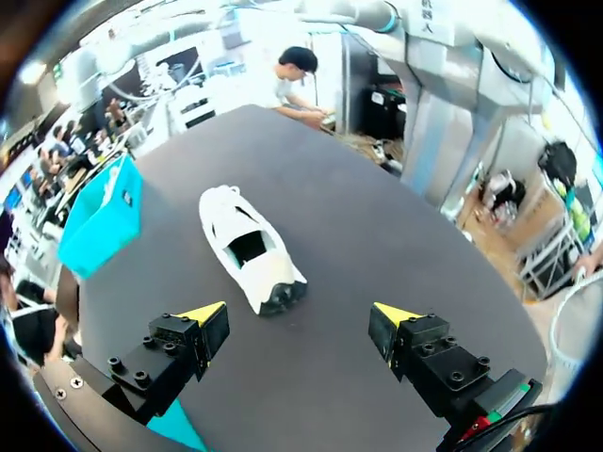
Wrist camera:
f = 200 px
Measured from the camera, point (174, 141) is 75.8cm away.
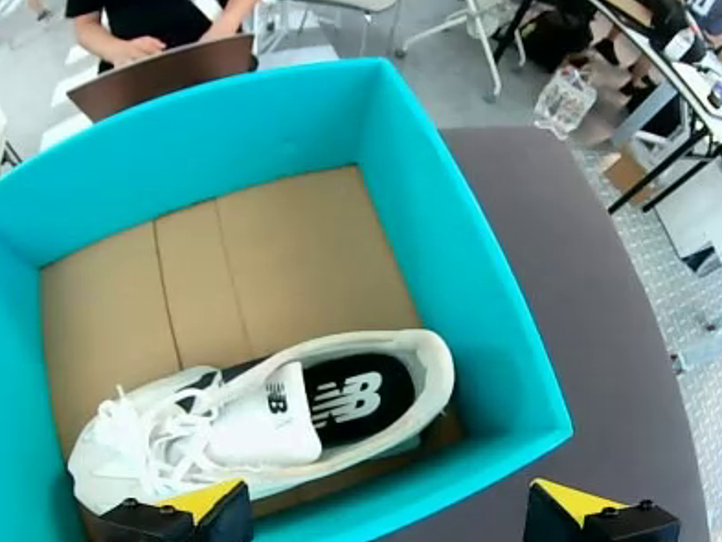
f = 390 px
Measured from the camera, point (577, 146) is 170.7cm away.
